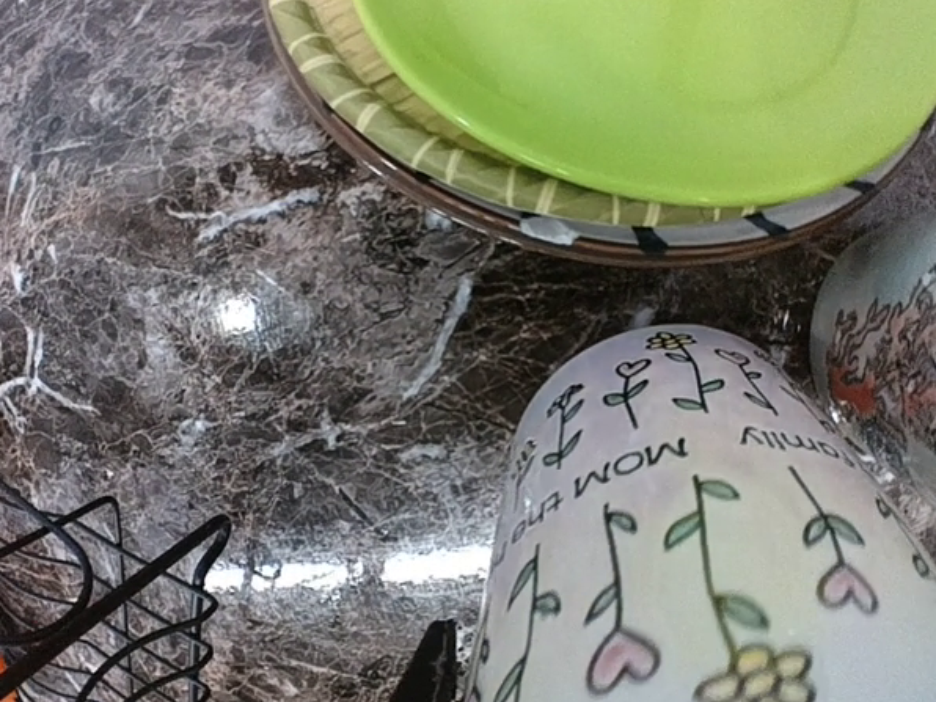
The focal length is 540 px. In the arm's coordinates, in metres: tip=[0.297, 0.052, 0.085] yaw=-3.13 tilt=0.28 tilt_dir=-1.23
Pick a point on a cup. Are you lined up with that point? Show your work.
Cup: pixel (707, 580)
Going straight down, the gripper lands at: (512, 493)
Offset right in the image: about 0.027 m
Offset up in the image: about 0.035 m (measured in the arm's xy plane; from this camera angle, the point appears below the landing spot)
Image right, in the arm's axes = (cos(yaw), sin(yaw)) = (cos(-3.13), sin(-3.13)) = (-1.000, -0.012)
Image up, in the arm's axes = (-sin(yaw), cos(yaw)) = (0.012, -1.000)
Move = offset right * image right + offset up * image up = 0.027 * (-1.000, -0.012) + 0.035 * (0.012, -1.000) = (-0.027, -0.035) m
Goal = tip + move = (0.297, 0.052) + (-0.027, -0.035) = (0.270, 0.017) m
Length of the move = sqrt((-0.027)^2 + (-0.035)^2) = 0.044 m
Lined up (within 0.02 m)? 0.044 >= 0.02, so no
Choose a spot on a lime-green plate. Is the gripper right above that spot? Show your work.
Lime-green plate: pixel (676, 98)
Going straight down, the gripper lands at: (512, 493)
Offset right in the image: about 0.036 m
Offset up in the image: about 0.106 m
Image right, in the arm's axes = (cos(yaw), sin(yaw)) = (cos(-3.13), sin(-3.13)) = (-1.000, -0.012)
Image up, in the arm's axes = (-sin(yaw), cos(yaw)) = (0.012, -1.000)
Move = offset right * image right + offset up * image up = 0.036 * (-1.000, -0.012) + 0.106 * (0.012, -1.000) = (-0.035, -0.106) m
Goal = tip + move = (0.297, 0.052) + (-0.035, -0.106) = (0.262, -0.054) m
Length of the move = sqrt((-0.035)^2 + (-0.106)^2) = 0.112 m
Lined up (within 0.02 m)? 0.112 >= 0.02, so no
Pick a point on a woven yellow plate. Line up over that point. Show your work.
Woven yellow plate: pixel (319, 27)
Going straight down, the gripper lands at: (512, 493)
Offset right in the image: about -0.043 m
Offset up in the image: about 0.130 m
Image right, in the arm's axes = (cos(yaw), sin(yaw)) = (cos(-3.13), sin(-3.13)) = (-1.000, -0.012)
Image up, in the arm's axes = (-sin(yaw), cos(yaw)) = (0.012, -1.000)
Move = offset right * image right + offset up * image up = -0.043 * (-1.000, -0.012) + 0.130 * (0.012, -1.000) = (0.045, -0.129) m
Goal = tip + move = (0.297, 0.052) + (0.045, -0.129) = (0.342, -0.077) m
Length of the move = sqrt(0.045^2 + (-0.129)^2) = 0.137 m
Lined up before the move (within 0.02 m)? 0.137 >= 0.02, so no
